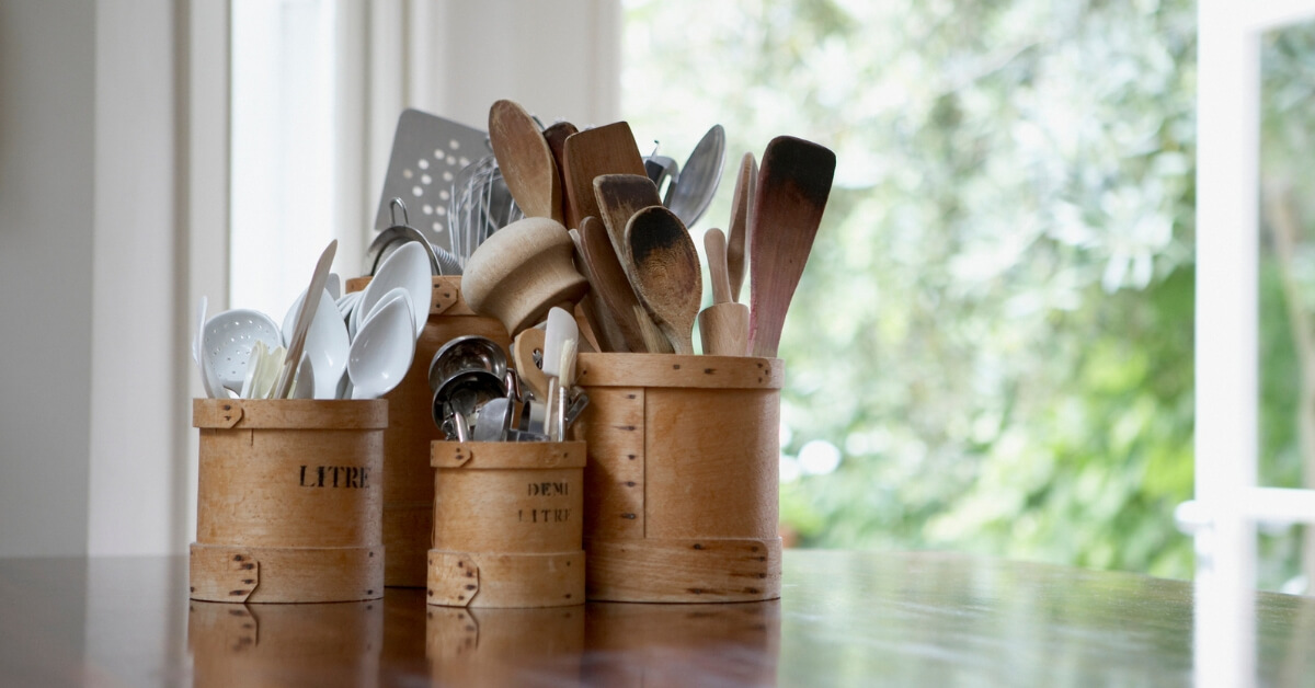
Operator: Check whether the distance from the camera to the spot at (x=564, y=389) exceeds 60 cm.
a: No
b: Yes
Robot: b
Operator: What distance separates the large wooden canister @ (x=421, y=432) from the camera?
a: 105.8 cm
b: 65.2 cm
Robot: a
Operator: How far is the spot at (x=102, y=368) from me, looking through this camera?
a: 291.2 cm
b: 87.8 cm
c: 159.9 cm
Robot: c
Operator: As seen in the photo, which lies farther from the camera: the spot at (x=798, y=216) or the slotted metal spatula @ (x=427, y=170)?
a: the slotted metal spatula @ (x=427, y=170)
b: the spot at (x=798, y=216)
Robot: a
